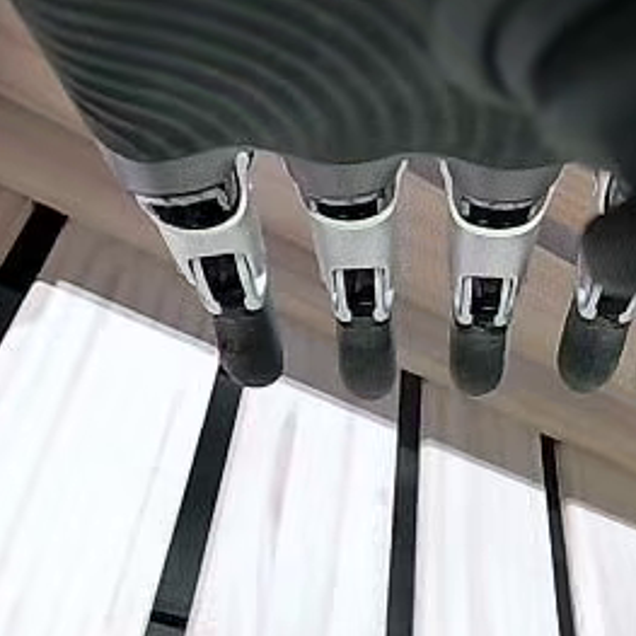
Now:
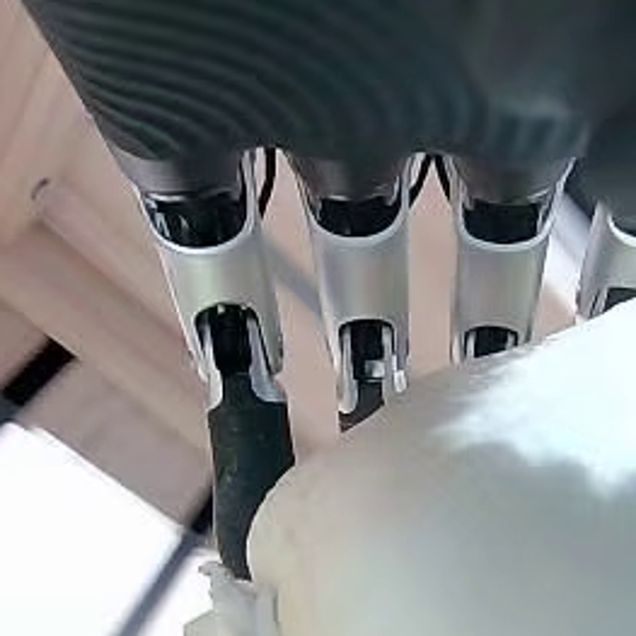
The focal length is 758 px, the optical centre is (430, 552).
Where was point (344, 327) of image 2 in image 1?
on the gripper
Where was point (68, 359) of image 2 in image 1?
[64, 218]
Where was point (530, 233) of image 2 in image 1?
on the gripper
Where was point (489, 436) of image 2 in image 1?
out of view
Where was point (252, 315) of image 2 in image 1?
on the gripper
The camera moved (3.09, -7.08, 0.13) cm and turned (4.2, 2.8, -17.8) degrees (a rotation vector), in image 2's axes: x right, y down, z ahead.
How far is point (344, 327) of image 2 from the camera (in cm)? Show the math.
Match in image 1: it moves with the camera, so can't triangulate
Estimated depth ≈ 13.9 cm
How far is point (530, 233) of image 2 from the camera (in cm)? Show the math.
Match in image 1: it moves with the camera, so can't triangulate
Estimated depth ≈ 12.2 cm
